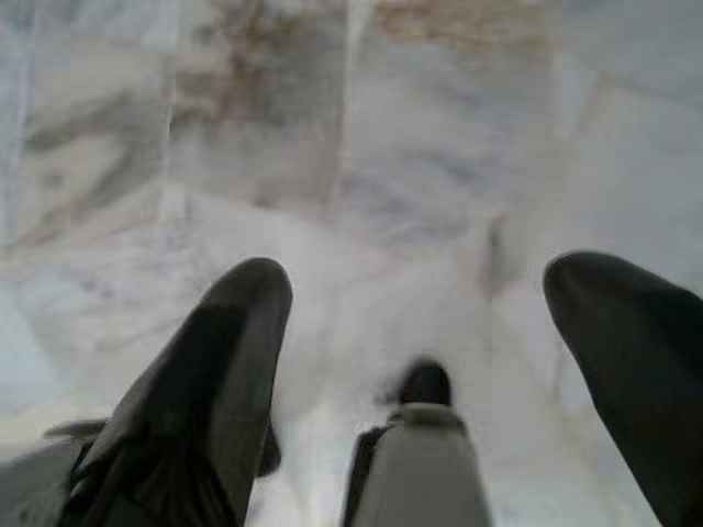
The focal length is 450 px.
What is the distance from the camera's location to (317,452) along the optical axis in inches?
25.63

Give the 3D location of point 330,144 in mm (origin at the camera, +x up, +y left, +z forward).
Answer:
(183, 34, 698)

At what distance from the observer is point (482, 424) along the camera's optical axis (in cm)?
60.9

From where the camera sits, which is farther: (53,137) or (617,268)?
(53,137)

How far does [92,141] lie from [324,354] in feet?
1.966

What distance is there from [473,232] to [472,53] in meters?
0.283

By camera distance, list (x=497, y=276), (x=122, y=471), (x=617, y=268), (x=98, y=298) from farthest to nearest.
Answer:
(x=98, y=298)
(x=497, y=276)
(x=617, y=268)
(x=122, y=471)

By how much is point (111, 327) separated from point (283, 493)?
0.398 metres

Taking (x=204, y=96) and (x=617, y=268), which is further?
(x=204, y=96)

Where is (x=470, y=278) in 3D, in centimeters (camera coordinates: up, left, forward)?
(-2.8, -17.2, 63.4)

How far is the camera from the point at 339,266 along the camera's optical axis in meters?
0.673

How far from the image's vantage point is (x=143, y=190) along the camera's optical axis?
0.767 m

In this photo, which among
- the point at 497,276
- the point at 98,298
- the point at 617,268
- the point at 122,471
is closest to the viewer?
the point at 122,471

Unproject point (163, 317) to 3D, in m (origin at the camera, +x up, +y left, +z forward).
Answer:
(-0.098, 0.313, 0.725)

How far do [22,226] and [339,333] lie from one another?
646mm

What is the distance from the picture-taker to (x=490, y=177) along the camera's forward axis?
2.115 feet

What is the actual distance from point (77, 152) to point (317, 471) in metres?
0.722

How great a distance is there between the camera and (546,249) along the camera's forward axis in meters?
0.618

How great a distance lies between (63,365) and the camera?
75.6 cm

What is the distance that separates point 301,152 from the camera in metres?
0.706

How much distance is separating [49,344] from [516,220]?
31.86 inches

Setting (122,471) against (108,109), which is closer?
(122,471)

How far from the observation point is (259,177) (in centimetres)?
71.6
